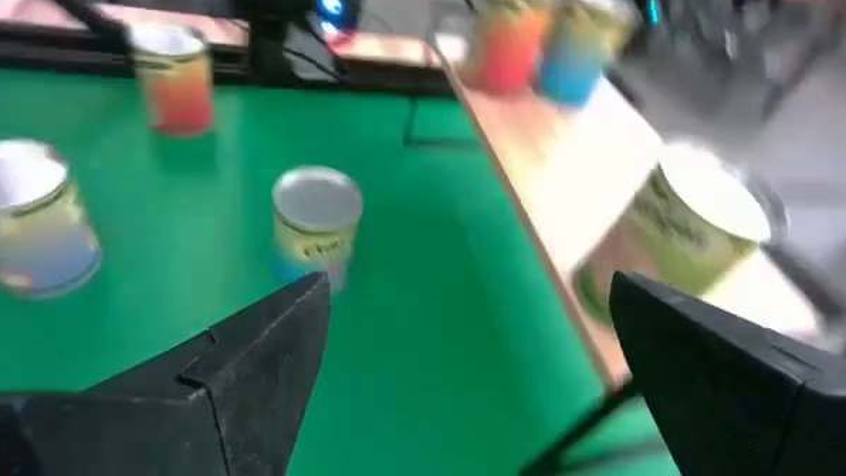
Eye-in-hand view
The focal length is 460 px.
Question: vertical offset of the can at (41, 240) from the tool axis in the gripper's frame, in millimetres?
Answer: Move the gripper 68 millimetres down.

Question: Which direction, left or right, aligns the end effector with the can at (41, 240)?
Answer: For the can at (41, 240), it's left.

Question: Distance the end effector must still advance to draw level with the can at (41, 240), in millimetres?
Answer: That'd be 197 millimetres.

